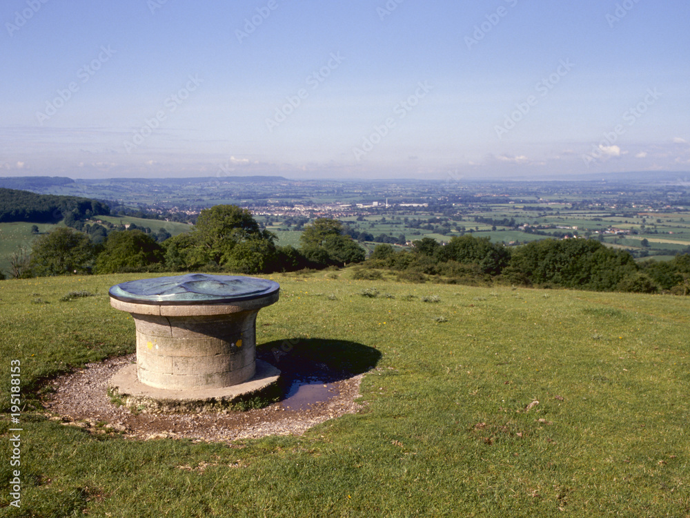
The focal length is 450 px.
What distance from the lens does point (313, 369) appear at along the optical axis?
11.5 m

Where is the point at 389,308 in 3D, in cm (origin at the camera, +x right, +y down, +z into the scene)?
(174, 193, 1766)

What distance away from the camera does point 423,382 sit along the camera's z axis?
10.2 metres

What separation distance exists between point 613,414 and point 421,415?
12.4 feet

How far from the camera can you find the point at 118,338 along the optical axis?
12719 mm

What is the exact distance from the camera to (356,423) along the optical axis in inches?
316

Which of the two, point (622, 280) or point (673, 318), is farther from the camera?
point (622, 280)

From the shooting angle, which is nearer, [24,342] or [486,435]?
[486,435]

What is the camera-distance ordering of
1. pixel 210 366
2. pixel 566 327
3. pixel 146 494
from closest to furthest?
pixel 146 494, pixel 210 366, pixel 566 327

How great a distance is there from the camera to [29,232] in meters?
73.1

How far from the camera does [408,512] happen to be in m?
5.27

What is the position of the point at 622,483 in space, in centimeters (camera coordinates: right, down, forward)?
(373, 303, 609)

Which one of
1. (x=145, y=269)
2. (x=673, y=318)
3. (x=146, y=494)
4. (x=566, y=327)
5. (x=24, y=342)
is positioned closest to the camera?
(x=146, y=494)

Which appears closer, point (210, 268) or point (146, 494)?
point (146, 494)

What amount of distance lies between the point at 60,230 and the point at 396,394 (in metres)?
48.7

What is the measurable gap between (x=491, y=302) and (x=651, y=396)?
1088cm

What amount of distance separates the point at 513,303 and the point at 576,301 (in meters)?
4.26

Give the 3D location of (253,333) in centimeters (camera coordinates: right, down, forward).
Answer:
(-202, 166, 1000)

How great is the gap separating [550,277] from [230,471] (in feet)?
157

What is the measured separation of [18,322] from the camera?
12859 millimetres

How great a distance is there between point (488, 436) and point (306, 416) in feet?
11.1

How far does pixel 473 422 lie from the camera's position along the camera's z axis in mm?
7961

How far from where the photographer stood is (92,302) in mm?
17406
